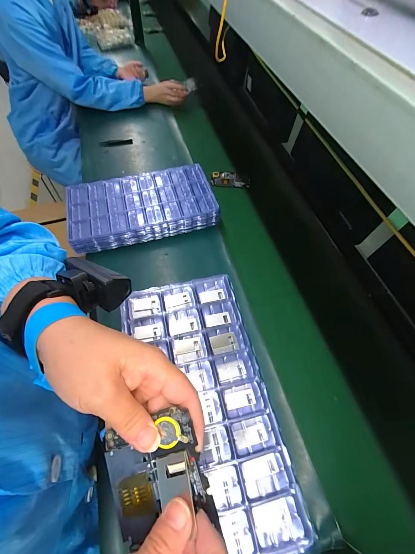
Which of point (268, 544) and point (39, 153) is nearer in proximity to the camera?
point (268, 544)

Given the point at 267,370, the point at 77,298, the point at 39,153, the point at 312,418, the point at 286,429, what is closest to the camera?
the point at 77,298

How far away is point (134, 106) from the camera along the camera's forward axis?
3.342 ft

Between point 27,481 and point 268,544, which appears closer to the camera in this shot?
point 27,481

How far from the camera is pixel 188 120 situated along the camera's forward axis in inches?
40.22

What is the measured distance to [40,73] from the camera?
0.889m

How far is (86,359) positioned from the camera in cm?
16.1

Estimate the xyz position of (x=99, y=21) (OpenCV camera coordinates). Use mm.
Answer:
(-595, -1397, 1370)

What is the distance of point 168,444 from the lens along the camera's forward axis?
0.568 ft

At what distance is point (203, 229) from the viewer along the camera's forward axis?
70.7 centimetres

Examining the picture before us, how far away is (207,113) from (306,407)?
1.070m

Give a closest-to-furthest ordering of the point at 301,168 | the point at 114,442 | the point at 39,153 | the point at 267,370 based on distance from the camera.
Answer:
the point at 114,442 < the point at 267,370 < the point at 301,168 < the point at 39,153

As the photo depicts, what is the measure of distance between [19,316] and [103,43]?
1654 mm

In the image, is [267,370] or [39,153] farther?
[39,153]

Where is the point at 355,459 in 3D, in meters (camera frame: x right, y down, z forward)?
(0.306, 0.378, 0.525)

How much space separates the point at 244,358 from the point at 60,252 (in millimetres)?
315

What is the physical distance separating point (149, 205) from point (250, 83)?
0.784 m

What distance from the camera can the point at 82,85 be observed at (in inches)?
35.97

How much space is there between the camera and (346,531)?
44.7 centimetres

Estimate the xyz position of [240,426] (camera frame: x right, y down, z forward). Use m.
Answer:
(0.049, 0.222, 0.376)

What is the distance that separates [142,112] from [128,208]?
562 mm

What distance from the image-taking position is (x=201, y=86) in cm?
100.6

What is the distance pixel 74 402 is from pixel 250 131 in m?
1.026
